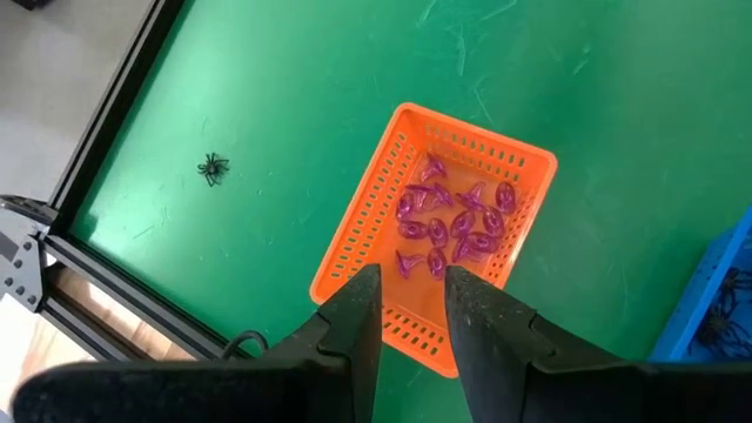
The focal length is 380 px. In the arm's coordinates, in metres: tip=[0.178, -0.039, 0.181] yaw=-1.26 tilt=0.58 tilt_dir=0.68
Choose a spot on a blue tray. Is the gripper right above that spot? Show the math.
Blue tray: pixel (730, 250)
Spot straight below the gripper: (449, 284)
Offset right in the picture ≈ 0.153 m
Offset up in the picture ≈ 0.017 m
Picture right, in the arm's axes = (cos(yaw), sin(yaw)) = (cos(-1.26), sin(-1.26)) = (0.306, -0.952)
Picture up, in the arm's axes = (-sin(yaw), cos(yaw)) = (0.952, 0.306)
Move = offset right × picture right + offset up × picture up = 0.153 × (0.306, -0.952) + 0.017 × (0.952, 0.306) = (0.063, -0.140) m
Goal = tip + move = (0.178, -0.039) + (0.063, -0.140) = (0.241, -0.179) m
Length of the move = √(0.063² + (-0.140)²) = 0.154 m
Lined up (within 0.02 m)? 0.154 ≥ 0.02, so no
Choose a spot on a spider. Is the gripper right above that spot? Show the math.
Spider: pixel (215, 168)
Spot straight below the gripper: (449, 284)
Offset right in the picture ≈ -0.222 m
Offset up in the picture ≈ 0.111 m
Picture right, in the arm's axes = (cos(yaw), sin(yaw)) = (cos(-1.26), sin(-1.26)) = (0.306, -0.952)
Picture up, in the arm's axes = (-sin(yaw), cos(yaw)) = (0.952, 0.306)
Move = offset right × picture right + offset up × picture up = -0.222 × (0.306, -0.952) + 0.111 × (0.952, 0.306) = (0.038, 0.245) m
Goal = tip + move = (0.178, -0.039) + (0.038, 0.245) = (0.216, 0.206) m
Length of the move = √(0.038² + 0.245²) = 0.248 m
Lined up (within 0.02 m)? 0.248 ≥ 0.02, so no
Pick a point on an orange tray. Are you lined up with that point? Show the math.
Orange tray: pixel (487, 158)
Spot straight below the gripper: (449, 284)
Offset right in the picture ≈ 0.030 m
Offset up in the picture ≈ 0.088 m
Picture right, in the arm's axes = (cos(yaw), sin(yaw)) = (cos(-1.26), sin(-1.26)) = (0.306, -0.952)
Picture up, in the arm's axes = (-sin(yaw), cos(yaw)) = (0.952, 0.306)
Move = offset right × picture right + offset up × picture up = 0.030 × (0.306, -0.952) + 0.088 × (0.952, 0.306) = (0.093, -0.002) m
Goal = tip + move = (0.178, -0.039) + (0.093, -0.002) = (0.271, -0.041) m
Length of the move = √(0.093² + (-0.002)²) = 0.093 m
Lined up (within 0.02 m)? 0.093 ≥ 0.02, so no
